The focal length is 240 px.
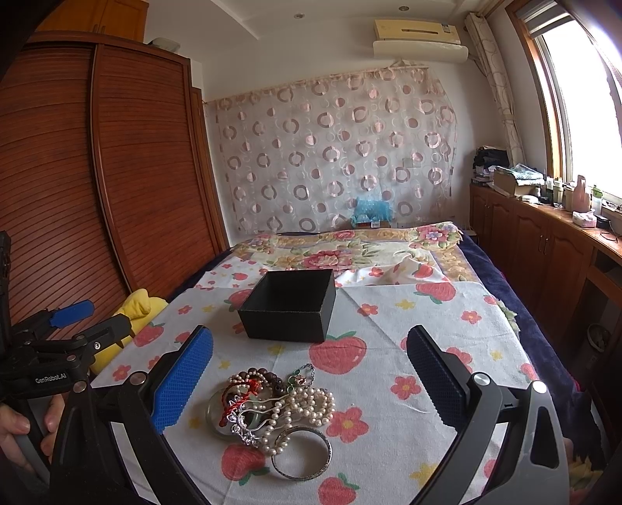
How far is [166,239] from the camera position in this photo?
3.406ft

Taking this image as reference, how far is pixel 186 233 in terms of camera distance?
119.9cm

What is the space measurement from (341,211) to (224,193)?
1.21 meters

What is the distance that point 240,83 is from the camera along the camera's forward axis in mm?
1815

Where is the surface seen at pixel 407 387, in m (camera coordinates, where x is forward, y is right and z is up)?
(0.234, 0.114, -0.145)

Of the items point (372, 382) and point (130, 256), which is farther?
point (130, 256)

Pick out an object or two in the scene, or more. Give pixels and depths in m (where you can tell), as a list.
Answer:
- silver bangle (302, 451)
- flowered quilt (350, 248): 1.335 m

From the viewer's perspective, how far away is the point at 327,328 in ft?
1.15

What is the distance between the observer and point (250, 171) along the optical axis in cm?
216.2

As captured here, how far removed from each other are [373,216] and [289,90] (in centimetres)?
141.0

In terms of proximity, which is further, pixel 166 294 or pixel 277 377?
pixel 166 294

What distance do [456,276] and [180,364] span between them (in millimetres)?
1058

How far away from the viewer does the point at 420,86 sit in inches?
59.48

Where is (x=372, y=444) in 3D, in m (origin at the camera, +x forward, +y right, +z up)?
(0.179, 0.061, -0.179)

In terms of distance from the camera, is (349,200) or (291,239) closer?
(291,239)

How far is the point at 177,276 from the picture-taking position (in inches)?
43.65

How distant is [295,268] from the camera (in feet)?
3.96

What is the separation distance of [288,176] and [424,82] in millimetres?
1577
